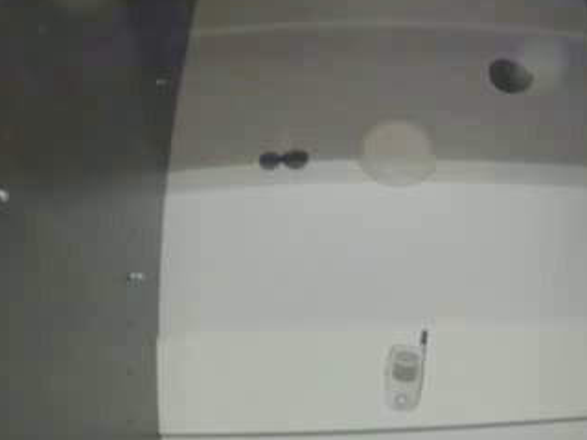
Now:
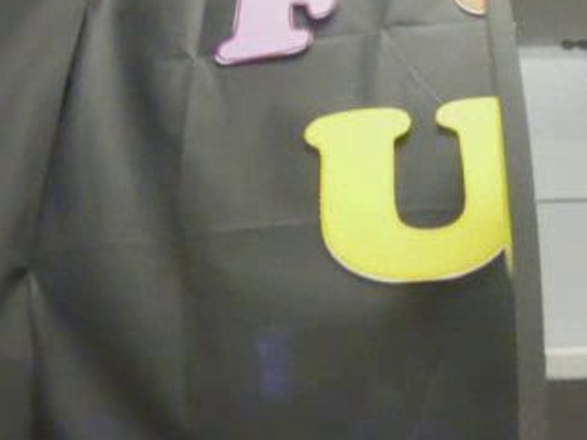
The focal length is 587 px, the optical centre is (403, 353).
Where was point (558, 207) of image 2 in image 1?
out of view
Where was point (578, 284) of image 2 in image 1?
out of view
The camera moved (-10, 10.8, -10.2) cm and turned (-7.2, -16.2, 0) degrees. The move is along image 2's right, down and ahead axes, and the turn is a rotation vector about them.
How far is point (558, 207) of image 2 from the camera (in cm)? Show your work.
Match in image 1: out of view, so can't triangulate
Estimated depth ≈ 32.1 cm
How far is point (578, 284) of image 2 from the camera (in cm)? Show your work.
Match in image 1: out of view, so can't triangulate
Estimated depth ≈ 31.8 cm
